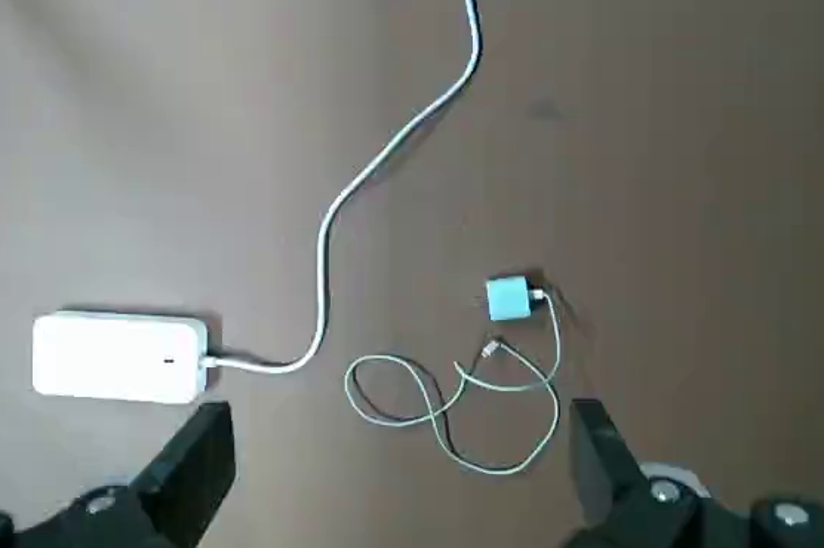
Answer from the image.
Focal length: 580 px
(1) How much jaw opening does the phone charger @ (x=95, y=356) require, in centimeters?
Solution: Around 9.2 cm across.
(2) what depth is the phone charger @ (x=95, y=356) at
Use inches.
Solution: I'd say 24.3 in.
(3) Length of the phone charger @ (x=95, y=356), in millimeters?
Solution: My estimate is 187 mm.
